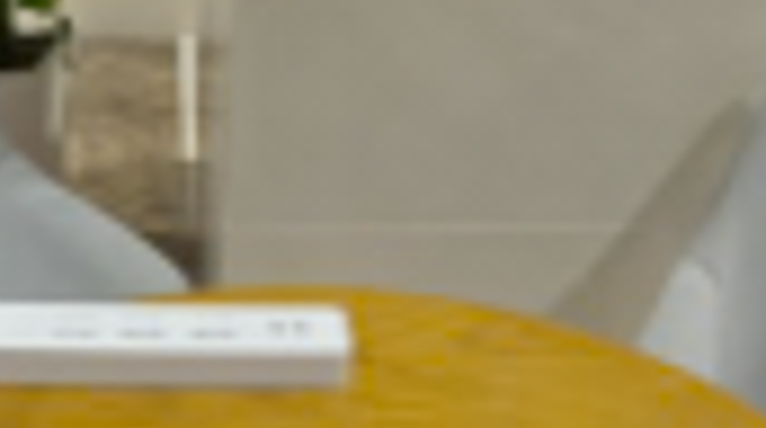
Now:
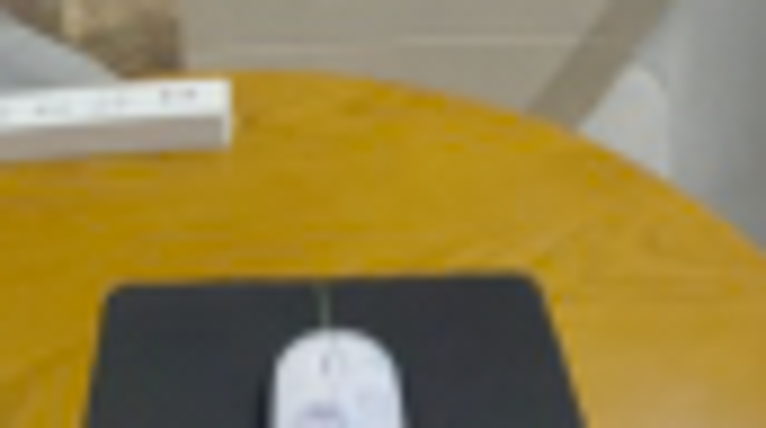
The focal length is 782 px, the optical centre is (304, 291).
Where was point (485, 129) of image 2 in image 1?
[599, 367]
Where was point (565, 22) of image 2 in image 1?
[609, 209]
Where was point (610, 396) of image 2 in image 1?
out of view
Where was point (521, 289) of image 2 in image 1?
out of view
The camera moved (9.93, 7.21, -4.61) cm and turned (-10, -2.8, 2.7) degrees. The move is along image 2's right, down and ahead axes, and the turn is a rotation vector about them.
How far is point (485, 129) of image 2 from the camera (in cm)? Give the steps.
Match in image 1: (599, 367)
Lens distortion: too large to triangulate
Depth by eye: about 55.4 cm
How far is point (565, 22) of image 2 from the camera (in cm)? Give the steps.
Match in image 1: (609, 209)
Lens distortion: too large to triangulate
Depth by eye: about 104.2 cm
